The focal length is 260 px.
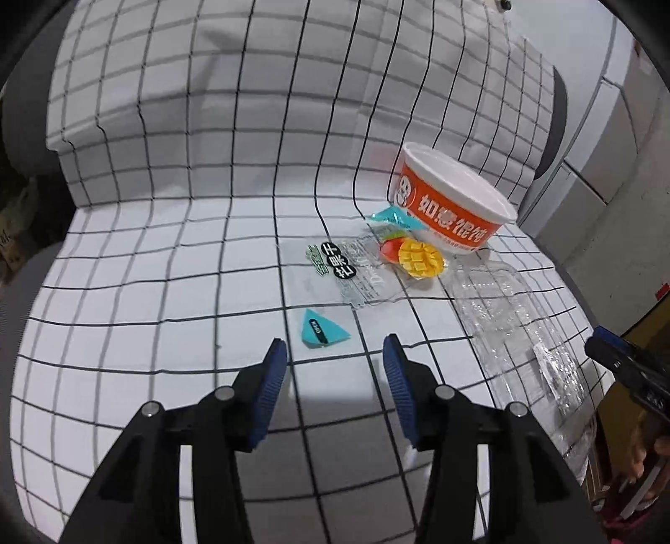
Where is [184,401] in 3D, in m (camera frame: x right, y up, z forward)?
(-0.087, -0.069, 0.120)

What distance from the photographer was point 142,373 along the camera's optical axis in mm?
123

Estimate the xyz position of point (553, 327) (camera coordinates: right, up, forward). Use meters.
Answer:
(0.264, -0.054, 0.224)

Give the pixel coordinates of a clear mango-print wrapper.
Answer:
(377, 268)

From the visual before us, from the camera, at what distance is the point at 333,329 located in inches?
6.39

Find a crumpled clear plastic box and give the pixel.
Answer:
[515, 318]

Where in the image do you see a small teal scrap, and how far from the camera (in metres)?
[323,333], 0.159 metres

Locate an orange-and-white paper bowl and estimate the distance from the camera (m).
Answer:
(452, 209), 0.200 m

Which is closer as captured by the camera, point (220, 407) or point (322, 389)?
point (220, 407)

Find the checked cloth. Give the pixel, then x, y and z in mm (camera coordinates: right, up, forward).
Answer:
(168, 293), at (-125, -8, 165)

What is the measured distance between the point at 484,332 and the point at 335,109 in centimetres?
25.0

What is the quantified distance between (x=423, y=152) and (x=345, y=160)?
9.5cm

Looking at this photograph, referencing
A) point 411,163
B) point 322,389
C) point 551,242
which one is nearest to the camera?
point 322,389

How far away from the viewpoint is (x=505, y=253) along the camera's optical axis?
0.998ft

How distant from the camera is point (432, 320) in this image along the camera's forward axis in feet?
0.609

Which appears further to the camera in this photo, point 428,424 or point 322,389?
point 322,389

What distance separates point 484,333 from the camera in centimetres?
19.4

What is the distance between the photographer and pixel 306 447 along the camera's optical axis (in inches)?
4.51

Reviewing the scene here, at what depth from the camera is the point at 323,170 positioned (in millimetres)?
266

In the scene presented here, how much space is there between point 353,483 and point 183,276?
18.3 cm

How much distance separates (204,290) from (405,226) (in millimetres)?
189

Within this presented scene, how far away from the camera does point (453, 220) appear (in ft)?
0.683
